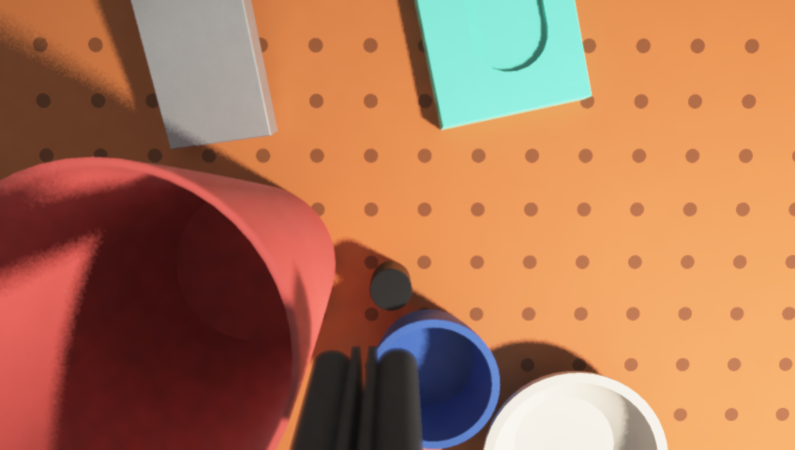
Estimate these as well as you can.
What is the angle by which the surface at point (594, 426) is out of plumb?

90°.

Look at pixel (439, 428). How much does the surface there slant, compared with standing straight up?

5°.

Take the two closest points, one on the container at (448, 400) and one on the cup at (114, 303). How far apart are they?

2.8 centimeters.

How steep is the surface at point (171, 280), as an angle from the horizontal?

87°.

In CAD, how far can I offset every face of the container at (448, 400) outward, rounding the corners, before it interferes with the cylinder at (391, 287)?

0.6 centimeters.

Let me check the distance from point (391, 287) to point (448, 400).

7.2 centimeters.

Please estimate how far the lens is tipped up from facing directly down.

5°.

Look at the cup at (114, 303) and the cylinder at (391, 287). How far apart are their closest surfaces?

1.7 centimeters.

